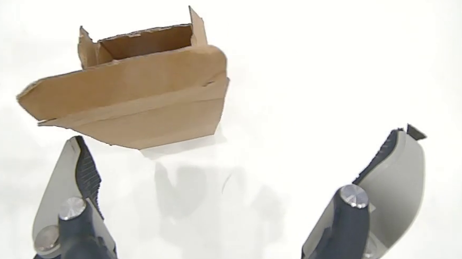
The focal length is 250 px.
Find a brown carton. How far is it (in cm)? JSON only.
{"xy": [142, 95], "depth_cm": 10.4}
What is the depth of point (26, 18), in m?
0.27
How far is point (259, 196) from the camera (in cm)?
25.8
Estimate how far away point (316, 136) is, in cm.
27.0
